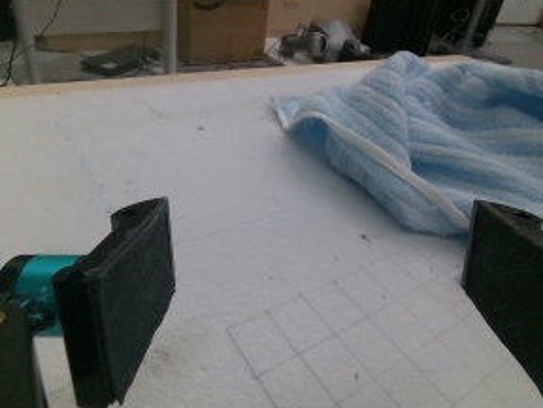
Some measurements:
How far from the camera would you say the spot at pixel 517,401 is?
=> Depth: 159 millimetres.
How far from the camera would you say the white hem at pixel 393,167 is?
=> Depth: 250 millimetres.
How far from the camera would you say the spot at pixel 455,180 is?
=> Depth: 277 millimetres.
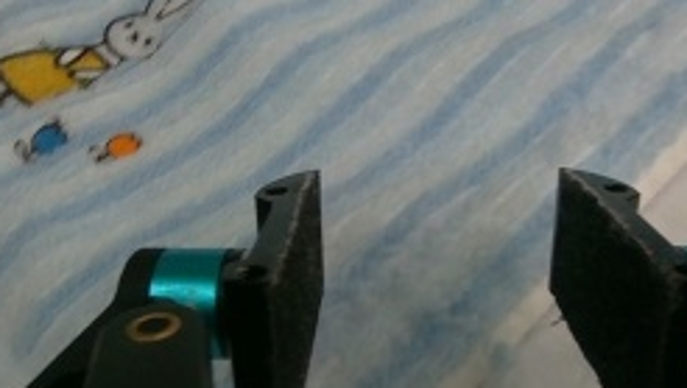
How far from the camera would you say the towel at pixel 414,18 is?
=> Depth: 168 millimetres.
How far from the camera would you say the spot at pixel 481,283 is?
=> Depth: 123 millimetres.
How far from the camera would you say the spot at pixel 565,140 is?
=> Depth: 141 millimetres.
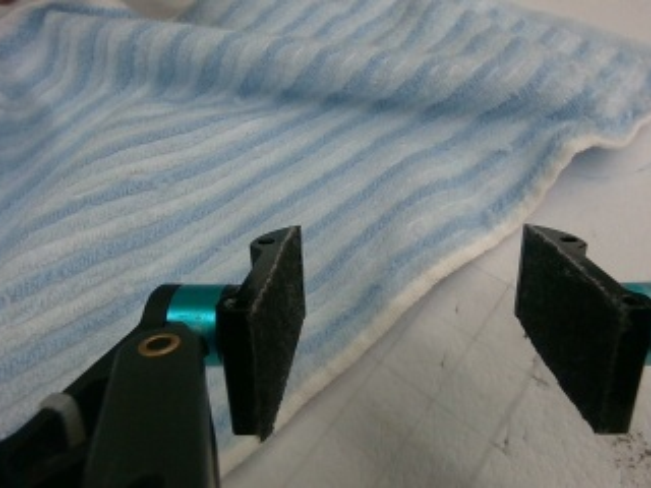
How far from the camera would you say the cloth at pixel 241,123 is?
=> Depth: 213 millimetres.
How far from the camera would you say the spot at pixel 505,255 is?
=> Depth: 153 millimetres.
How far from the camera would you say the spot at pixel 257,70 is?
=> Depth: 215 millimetres.
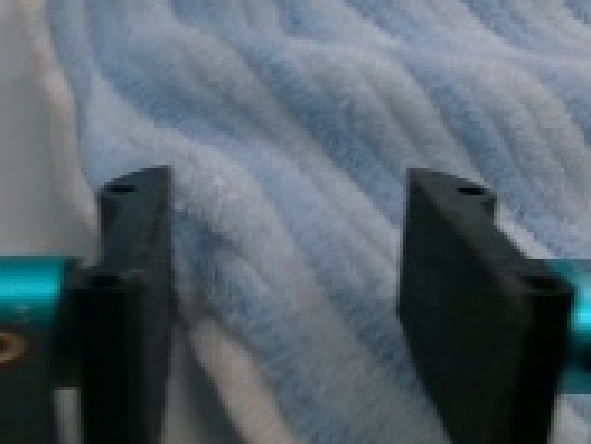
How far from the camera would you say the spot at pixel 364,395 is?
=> Depth: 92 millimetres.
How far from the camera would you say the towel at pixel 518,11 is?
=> Depth: 139 millimetres.
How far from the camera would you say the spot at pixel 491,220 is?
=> Depth: 86 millimetres.
